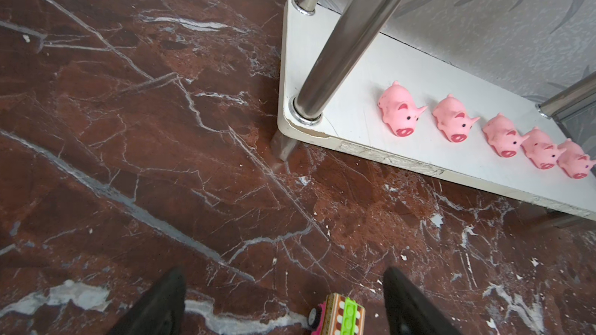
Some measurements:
(1) A crop window starts centred on the image; to move it farther from the pig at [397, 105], should it slide left or right?
Solution: left
(2) If the robot's leftward approach in the camera view was meant to end in line with the pig, which error did it make, overshot or stopped short?
Solution: overshot
